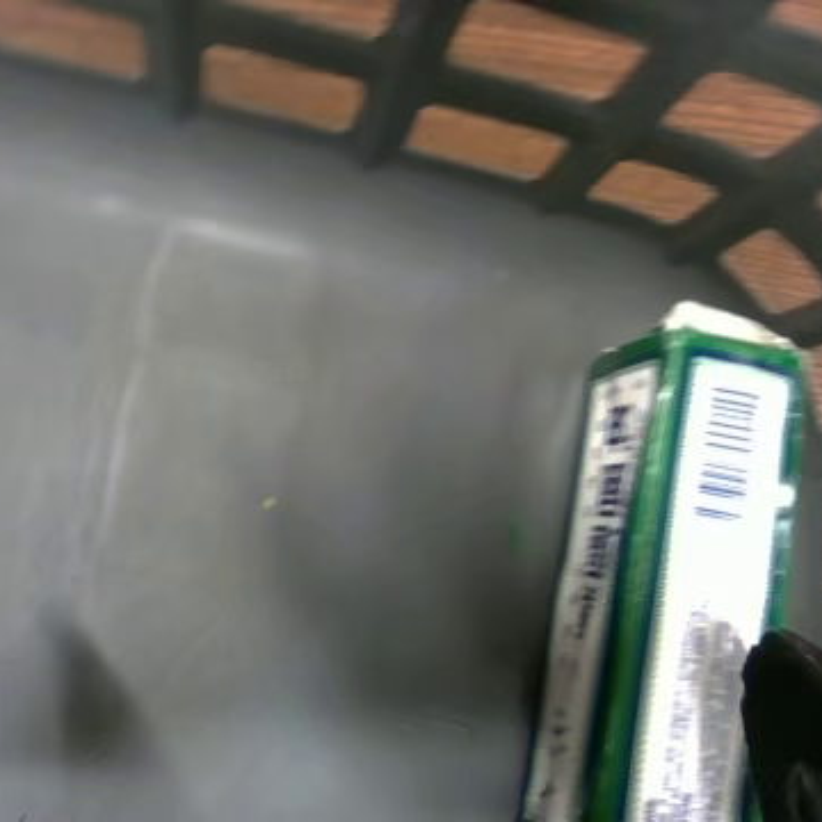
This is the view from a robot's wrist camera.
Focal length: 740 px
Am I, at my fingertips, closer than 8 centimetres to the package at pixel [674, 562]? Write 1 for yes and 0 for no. 1
